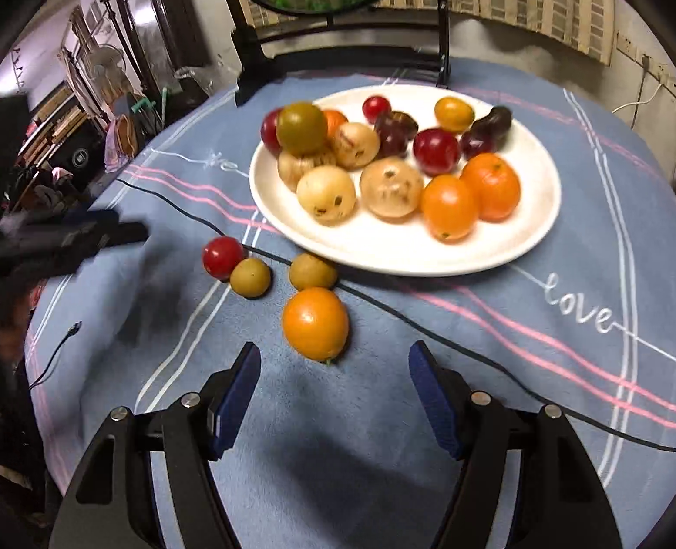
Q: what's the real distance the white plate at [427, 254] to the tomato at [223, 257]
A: 0.136 meters.
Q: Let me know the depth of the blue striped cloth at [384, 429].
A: 0.121 meters.
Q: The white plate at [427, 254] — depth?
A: 0.158 meters.
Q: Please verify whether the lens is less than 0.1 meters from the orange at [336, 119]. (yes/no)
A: No.
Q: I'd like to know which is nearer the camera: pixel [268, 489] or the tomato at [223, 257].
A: Pixel [268, 489].
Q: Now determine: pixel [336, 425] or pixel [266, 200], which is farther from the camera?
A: Pixel [266, 200].
